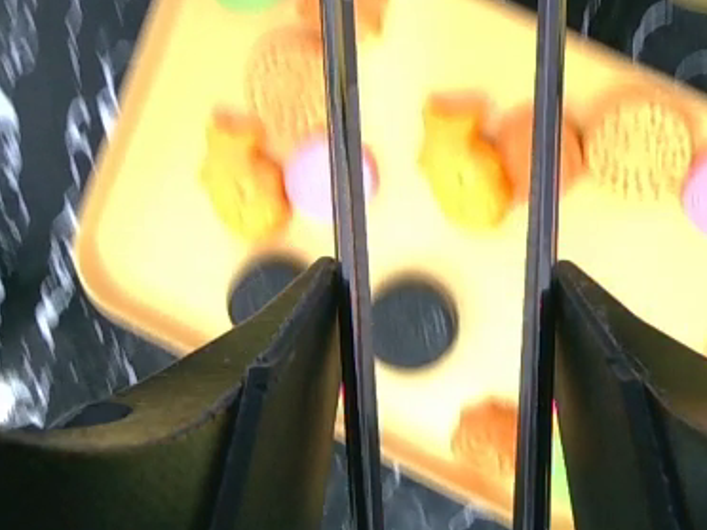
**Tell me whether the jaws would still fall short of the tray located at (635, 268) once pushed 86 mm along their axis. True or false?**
true

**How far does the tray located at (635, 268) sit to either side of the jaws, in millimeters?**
87 mm to the right

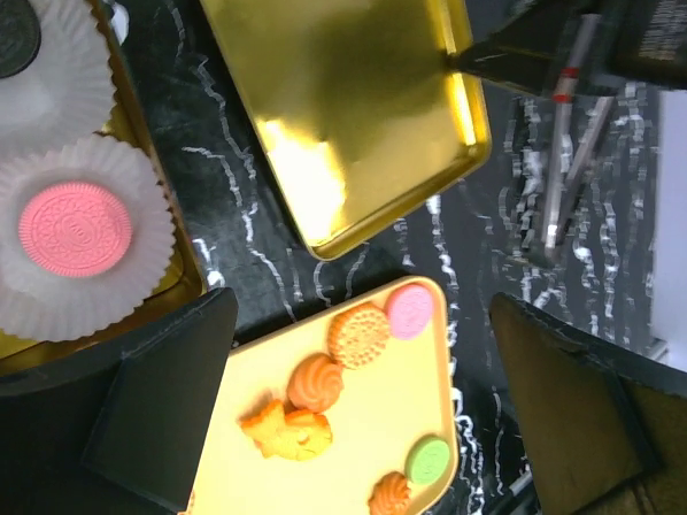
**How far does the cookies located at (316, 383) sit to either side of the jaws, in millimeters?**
33 mm to the left

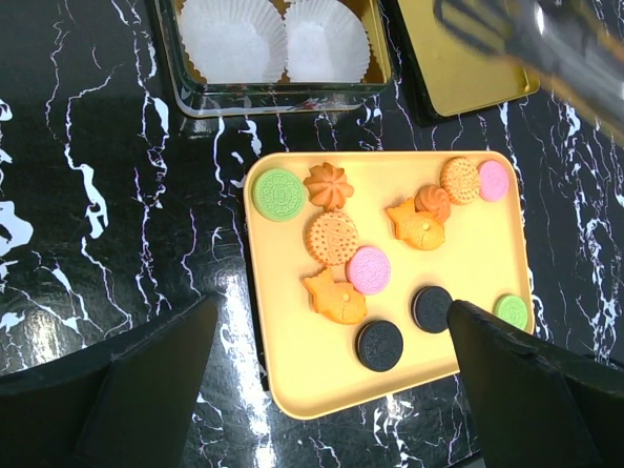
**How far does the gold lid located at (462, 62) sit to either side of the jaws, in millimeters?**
137 mm to the right

